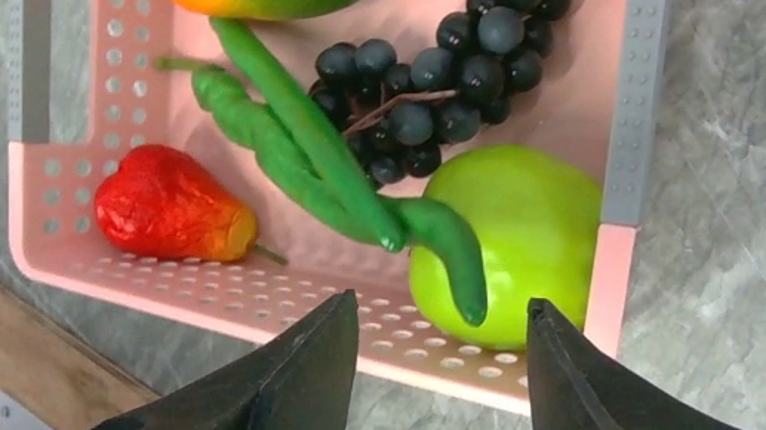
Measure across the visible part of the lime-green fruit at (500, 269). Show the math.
Actual span ≈ 7.4 cm
Edges: (490, 348), (517, 145)
Span in pixels = √((517 - 490)² + (348 - 145)²) = 205 px
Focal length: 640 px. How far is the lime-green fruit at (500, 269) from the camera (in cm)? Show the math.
Distance = focal length · actual span / span in pixels = 640 · 7.4 / 205 = 23.1 cm
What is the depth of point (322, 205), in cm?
24.1
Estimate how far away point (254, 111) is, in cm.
28.6
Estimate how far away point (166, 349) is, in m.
0.392
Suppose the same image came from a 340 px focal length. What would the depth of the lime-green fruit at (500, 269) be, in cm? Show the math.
Distance = focal length · actual span / span in pixels = 340 · 7.4 / 205 = 12.3 cm
